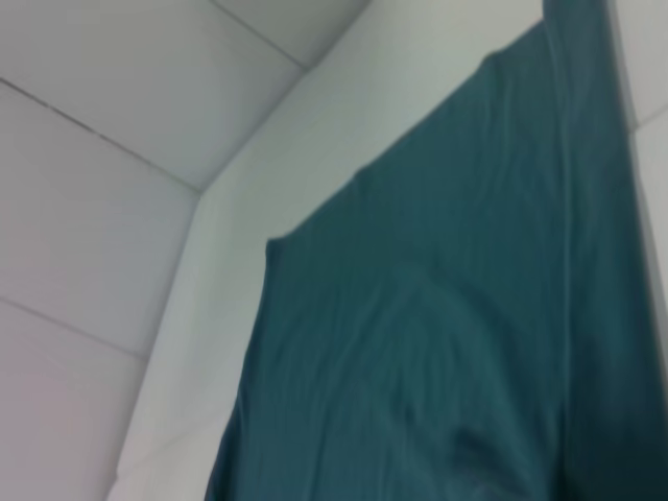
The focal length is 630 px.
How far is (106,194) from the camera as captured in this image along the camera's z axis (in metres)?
1.194

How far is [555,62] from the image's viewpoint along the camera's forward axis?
482 millimetres

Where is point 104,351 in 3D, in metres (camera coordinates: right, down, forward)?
(-0.393, 0.165, 1.063)

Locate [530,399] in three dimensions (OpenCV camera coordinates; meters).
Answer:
(0.106, 0.082, 0.356)

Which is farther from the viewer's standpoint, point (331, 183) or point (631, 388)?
point (331, 183)

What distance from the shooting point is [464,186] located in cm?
51.1

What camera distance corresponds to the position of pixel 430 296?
48.2 centimetres

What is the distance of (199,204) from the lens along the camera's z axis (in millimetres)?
1308

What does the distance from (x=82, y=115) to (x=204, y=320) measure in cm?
52.4

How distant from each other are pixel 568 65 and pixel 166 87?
32.48 inches

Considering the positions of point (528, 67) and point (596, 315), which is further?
point (528, 67)

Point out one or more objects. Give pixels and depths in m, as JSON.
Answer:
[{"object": "flat shirt", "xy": [438, 313], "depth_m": 0.463}]

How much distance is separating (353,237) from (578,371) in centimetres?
33.8

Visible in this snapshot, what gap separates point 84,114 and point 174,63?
0.234 meters

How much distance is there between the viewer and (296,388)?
23.43 inches

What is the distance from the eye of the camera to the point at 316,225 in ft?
2.406

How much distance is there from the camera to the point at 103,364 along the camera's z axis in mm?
1051

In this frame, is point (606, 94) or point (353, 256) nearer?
point (606, 94)
